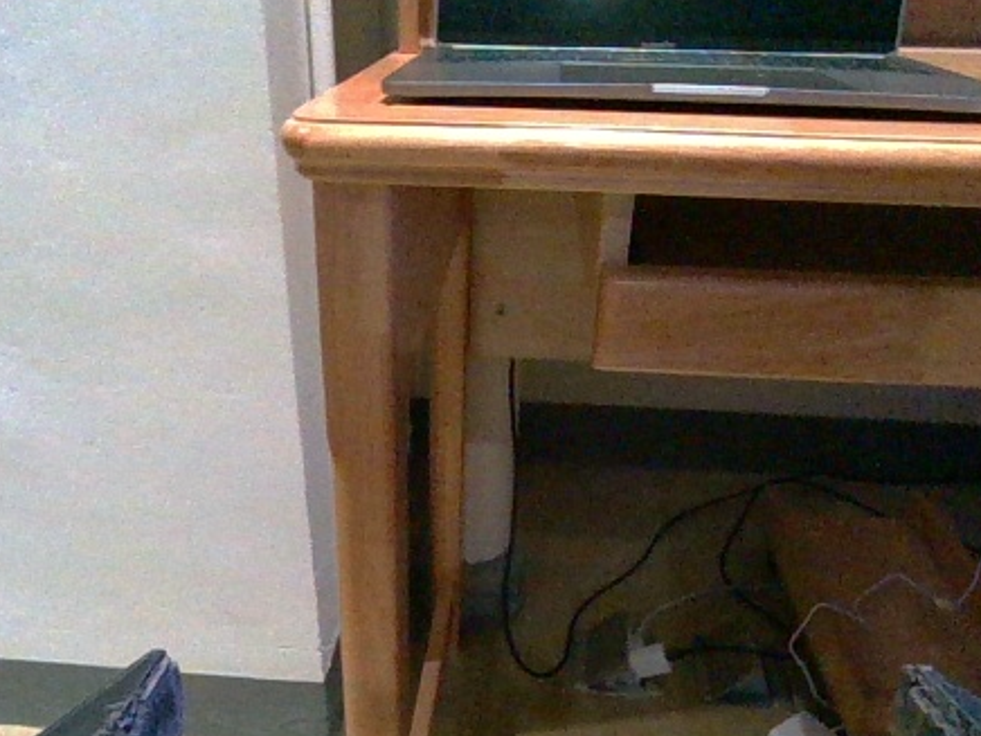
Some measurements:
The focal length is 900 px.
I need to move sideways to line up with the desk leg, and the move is 39 millimeters left.
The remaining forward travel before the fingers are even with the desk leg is 342 millimeters.
